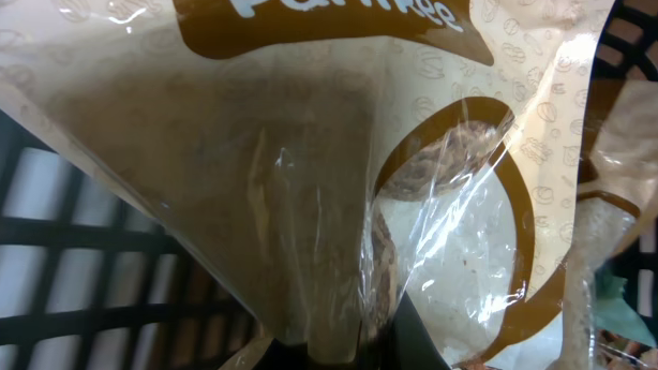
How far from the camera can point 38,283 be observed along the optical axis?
0.14m

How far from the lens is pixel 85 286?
0.15 m

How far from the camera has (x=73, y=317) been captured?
0.479ft

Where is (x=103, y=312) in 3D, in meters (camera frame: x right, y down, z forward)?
(-0.100, 0.056, 0.153)

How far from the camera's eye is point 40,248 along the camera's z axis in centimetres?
14.0

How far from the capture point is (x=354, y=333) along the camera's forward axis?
0.07m

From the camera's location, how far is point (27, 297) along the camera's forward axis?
5.34 inches

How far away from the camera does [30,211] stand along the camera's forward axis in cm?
13.9

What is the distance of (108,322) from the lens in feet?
0.51

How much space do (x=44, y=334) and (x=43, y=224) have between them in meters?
0.04

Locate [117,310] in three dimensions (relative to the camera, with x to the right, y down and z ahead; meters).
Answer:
(-0.096, 0.057, 0.157)

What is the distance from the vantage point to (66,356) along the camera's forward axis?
143 millimetres

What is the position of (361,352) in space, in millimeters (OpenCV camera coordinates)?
(6, 30, 62)
